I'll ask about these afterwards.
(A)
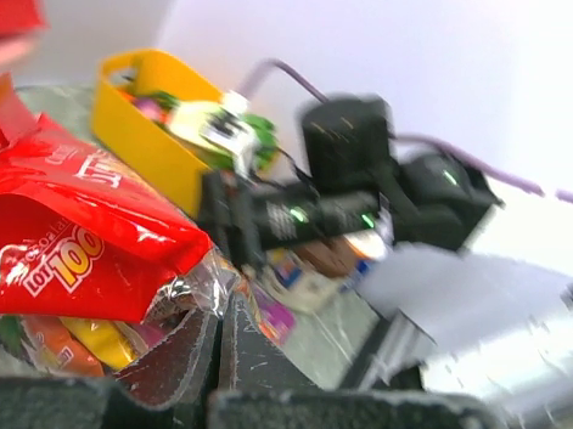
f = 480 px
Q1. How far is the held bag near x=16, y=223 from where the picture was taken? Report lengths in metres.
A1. It's roughly 0.136 m from the lens.

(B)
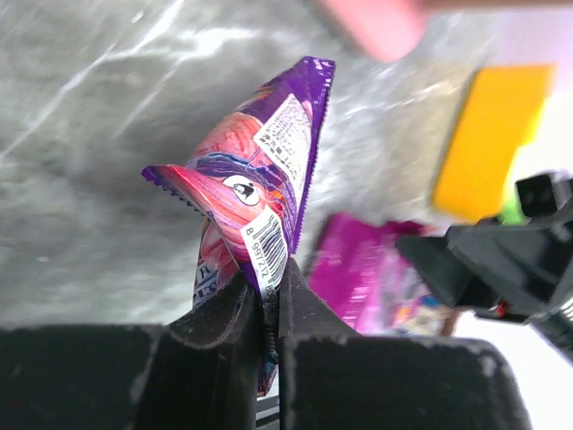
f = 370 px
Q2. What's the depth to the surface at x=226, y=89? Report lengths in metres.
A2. Maybe 0.232 m.

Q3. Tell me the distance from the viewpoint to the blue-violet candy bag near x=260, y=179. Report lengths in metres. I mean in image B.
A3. 0.115 m from the camera.

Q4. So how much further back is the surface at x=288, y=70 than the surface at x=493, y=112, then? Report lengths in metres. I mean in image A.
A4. Depth difference is 0.116 m.

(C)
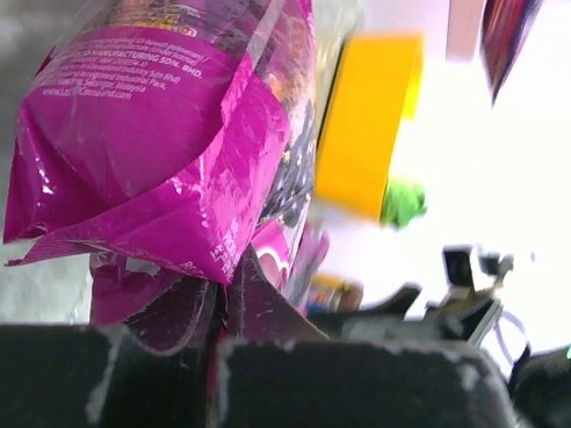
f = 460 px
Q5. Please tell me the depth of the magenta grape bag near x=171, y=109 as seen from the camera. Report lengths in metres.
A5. The magenta grape bag near x=171, y=109 sits about 0.103 m away.

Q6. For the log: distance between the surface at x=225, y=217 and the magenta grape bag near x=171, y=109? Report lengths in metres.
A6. Looks like 0.028 m.

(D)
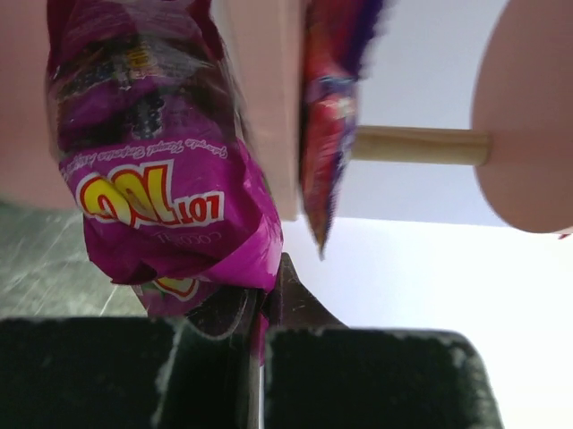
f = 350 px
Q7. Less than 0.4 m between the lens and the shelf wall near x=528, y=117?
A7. yep

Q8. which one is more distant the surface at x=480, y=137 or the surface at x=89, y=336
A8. The surface at x=480, y=137, I'd say.

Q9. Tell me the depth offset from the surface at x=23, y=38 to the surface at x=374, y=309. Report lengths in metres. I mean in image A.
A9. Roughly 0.638 m farther from the camera.

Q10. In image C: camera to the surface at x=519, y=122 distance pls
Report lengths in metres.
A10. The camera is 0.872 m from the surface at x=519, y=122.

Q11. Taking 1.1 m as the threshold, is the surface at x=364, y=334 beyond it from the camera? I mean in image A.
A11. nope

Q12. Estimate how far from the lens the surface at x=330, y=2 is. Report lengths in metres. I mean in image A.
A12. I'd estimate 0.791 m.

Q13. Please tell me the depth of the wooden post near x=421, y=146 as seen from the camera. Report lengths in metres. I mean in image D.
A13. About 0.288 m from the camera.

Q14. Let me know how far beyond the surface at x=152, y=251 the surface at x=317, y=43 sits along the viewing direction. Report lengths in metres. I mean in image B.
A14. About 0.065 m further away.

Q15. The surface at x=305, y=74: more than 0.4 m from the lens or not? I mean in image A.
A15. yep

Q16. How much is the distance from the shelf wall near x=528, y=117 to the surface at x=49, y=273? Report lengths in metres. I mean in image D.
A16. Just about 0.375 m.

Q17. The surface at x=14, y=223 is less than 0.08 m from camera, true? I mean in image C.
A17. nope

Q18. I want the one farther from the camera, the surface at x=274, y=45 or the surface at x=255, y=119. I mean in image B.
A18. The surface at x=274, y=45 sits farther back.

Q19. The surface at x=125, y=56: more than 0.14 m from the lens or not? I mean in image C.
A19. nope

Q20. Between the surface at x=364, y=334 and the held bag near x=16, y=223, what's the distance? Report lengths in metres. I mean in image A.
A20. Looks like 0.770 m.

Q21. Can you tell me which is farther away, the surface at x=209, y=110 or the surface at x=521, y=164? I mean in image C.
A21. It's the surface at x=521, y=164.

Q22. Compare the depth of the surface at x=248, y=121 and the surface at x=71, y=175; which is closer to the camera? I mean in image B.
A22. Looks like the surface at x=248, y=121.

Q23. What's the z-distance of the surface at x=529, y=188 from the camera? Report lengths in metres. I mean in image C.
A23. Estimated at 0.845 m.

